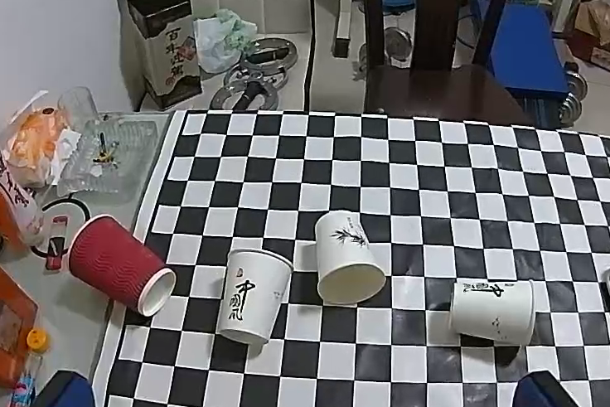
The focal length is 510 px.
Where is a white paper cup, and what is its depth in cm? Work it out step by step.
Pixel: (257, 278)
Edge pixels: (243, 343), (263, 250)
Span in the image = √((263 - 243)² + (343 - 250)²) = 95 px
Actual span ≈ 9.8 cm
Depth = focal length · actual span / span in the image = 510 · 9.8 / 95 = 52.6 cm
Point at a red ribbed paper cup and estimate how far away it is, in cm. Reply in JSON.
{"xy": [110, 259], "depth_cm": 52.4}
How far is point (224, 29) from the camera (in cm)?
122.6
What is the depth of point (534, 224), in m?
0.609
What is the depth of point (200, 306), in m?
0.565
